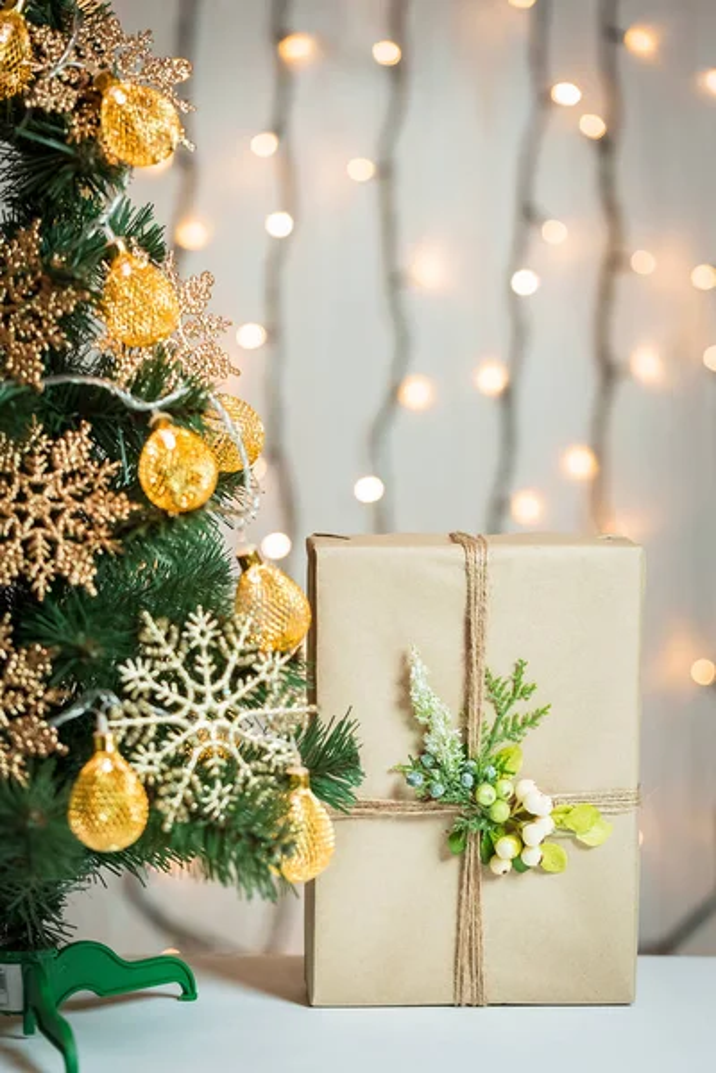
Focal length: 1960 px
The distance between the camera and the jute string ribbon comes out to 111.6cm.
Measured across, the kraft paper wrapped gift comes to 15.6cm.
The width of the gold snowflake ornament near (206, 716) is 10.4cm.
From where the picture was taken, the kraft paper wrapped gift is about 113.1cm away.
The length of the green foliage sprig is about 14.9cm.
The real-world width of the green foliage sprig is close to 9.2cm.
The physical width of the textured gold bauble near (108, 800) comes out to 3.7cm.
